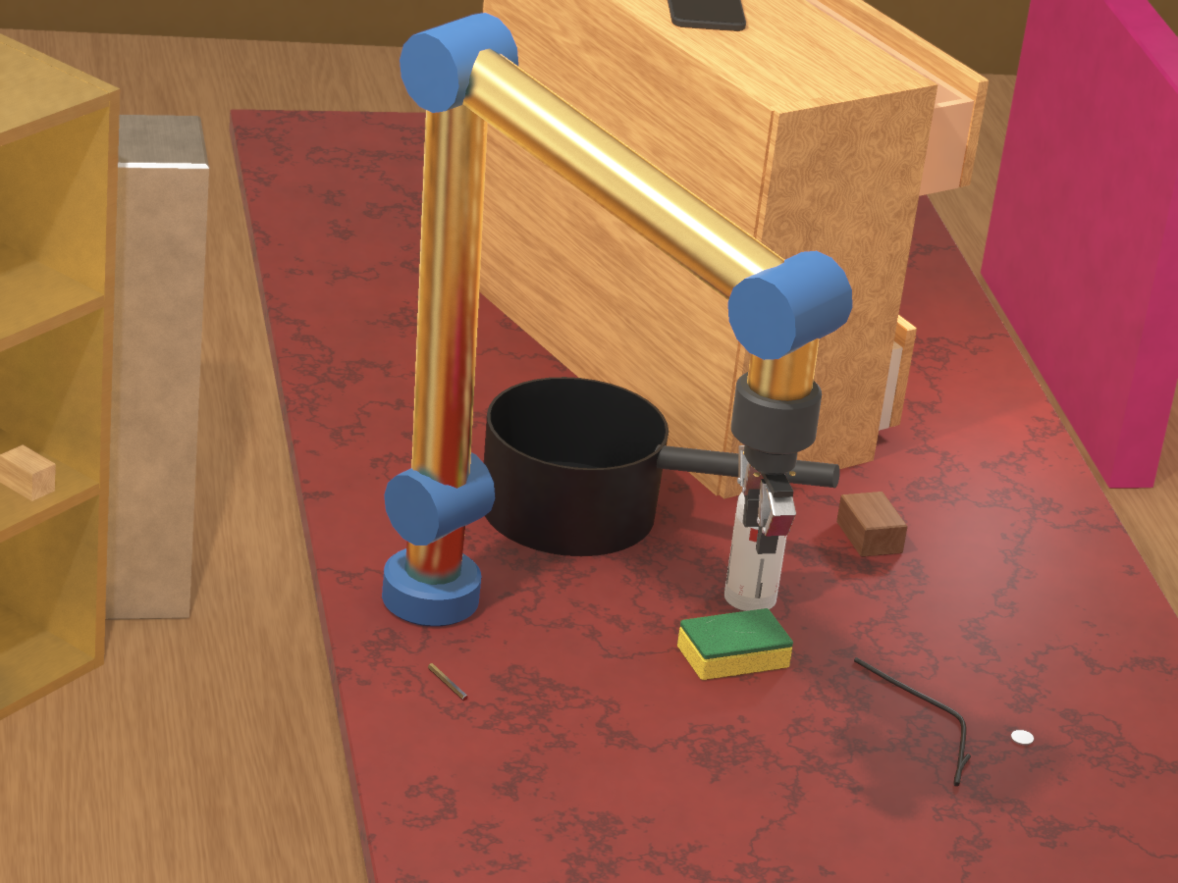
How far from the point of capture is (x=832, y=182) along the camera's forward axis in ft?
9.462

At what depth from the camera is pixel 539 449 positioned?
301.8 centimetres

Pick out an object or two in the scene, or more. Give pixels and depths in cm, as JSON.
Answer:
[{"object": "coin", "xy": [1022, 737], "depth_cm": 271.4}]

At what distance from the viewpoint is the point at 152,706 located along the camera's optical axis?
382.5 cm

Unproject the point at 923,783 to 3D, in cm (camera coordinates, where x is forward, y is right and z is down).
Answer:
(264.5, 28.1, 28.8)

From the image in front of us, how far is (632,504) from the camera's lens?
2890 millimetres

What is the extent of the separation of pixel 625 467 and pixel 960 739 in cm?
40.0

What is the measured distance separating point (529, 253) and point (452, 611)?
572 millimetres

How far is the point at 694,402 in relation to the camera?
3.013 m

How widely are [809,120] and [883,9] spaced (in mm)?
2914

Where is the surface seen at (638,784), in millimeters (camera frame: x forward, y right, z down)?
(2603, 41, 284)

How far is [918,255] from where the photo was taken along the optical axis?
3.503 m

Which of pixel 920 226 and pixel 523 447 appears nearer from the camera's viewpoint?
pixel 523 447

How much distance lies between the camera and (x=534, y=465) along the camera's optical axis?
9.363ft

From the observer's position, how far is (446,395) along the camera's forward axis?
2.674m

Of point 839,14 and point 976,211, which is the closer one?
point 839,14

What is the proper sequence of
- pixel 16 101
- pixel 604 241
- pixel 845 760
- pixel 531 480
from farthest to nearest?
pixel 16 101 → pixel 604 241 → pixel 531 480 → pixel 845 760

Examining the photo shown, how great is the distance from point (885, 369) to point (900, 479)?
112 mm
